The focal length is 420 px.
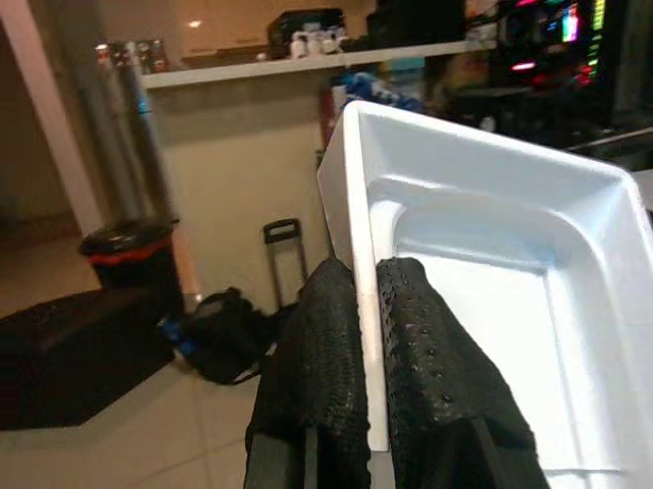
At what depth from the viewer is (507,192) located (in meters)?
0.140

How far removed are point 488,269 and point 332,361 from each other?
106 millimetres

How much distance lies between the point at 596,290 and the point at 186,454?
1038mm

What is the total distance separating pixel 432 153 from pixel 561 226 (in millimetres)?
64

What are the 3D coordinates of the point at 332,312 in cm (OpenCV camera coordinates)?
(0.0, 1.1, 6.9)

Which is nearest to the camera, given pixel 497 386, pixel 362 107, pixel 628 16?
pixel 497 386

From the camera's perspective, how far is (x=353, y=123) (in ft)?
0.360

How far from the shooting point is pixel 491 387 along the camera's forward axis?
0.061m

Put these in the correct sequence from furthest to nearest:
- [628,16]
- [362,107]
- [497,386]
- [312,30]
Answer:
[312,30]
[628,16]
[362,107]
[497,386]

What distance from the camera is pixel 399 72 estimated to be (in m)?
1.177

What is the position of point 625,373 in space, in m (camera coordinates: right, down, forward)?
(0.095, 0.042, 0.133)

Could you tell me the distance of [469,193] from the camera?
0.138 metres

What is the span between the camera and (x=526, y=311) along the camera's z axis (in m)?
0.150

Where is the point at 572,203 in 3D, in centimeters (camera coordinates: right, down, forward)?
(8.7, -1.4, 14.8)

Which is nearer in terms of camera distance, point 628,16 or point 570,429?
point 570,429

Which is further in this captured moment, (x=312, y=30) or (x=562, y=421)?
(x=312, y=30)

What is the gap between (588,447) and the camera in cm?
13.0

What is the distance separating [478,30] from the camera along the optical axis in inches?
48.80

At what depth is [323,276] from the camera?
79mm

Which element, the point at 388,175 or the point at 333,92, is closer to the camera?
the point at 388,175

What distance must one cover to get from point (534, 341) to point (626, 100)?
1.105 meters

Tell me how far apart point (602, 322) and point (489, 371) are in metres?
0.106

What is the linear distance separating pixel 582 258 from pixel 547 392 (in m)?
0.051
